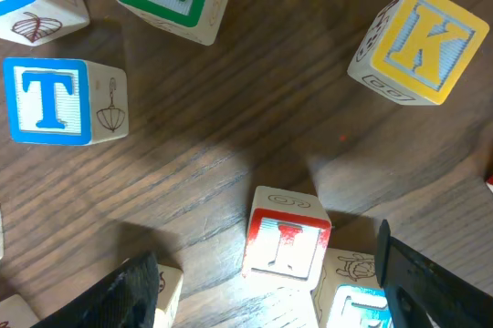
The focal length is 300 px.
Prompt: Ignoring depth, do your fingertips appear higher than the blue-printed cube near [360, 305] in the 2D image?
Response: yes

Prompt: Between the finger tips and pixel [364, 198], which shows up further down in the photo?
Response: the finger tips

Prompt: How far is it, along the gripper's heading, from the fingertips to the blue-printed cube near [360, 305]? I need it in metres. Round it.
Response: 0.01 metres

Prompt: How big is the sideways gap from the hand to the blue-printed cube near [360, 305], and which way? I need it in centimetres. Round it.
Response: right: 4 centimetres

